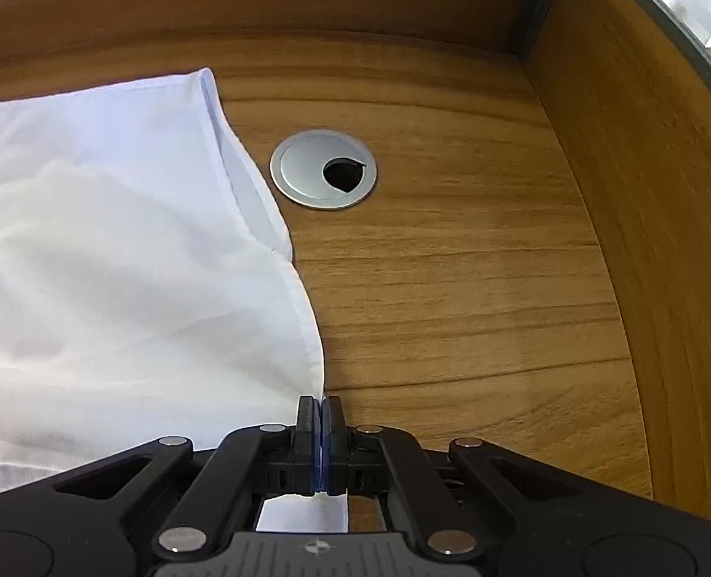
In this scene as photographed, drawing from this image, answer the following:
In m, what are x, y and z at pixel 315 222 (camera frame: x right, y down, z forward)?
(-0.019, -0.033, 0.224)

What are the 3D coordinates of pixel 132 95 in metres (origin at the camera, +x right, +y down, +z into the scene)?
(-0.131, -0.118, 0.235)

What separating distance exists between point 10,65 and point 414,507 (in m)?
0.41

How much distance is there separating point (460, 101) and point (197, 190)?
184 millimetres

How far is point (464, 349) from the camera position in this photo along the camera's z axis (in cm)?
20.6

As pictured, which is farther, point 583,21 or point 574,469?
point 583,21

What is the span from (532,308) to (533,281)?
16 mm

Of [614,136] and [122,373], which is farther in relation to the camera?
[614,136]

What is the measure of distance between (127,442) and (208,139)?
0.529 feet

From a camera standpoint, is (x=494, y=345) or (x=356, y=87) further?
(x=356, y=87)

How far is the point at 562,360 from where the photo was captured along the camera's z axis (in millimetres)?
212

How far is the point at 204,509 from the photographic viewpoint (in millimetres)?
59

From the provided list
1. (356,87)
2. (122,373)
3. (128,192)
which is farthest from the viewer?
(356,87)

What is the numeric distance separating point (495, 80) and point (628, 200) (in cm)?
14.2

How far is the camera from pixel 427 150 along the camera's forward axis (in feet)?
0.85

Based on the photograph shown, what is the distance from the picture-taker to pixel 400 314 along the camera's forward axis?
0.21 metres

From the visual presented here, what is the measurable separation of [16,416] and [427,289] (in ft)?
0.65

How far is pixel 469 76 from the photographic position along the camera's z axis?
30.5cm

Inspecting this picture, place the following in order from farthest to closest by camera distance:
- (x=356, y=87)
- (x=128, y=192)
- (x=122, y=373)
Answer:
1. (x=356, y=87)
2. (x=128, y=192)
3. (x=122, y=373)

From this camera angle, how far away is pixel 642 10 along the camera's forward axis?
18.8 centimetres

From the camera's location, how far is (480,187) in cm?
25.4

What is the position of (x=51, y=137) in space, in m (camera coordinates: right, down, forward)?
(-0.177, -0.092, 0.218)

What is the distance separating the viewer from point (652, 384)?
20.3 centimetres
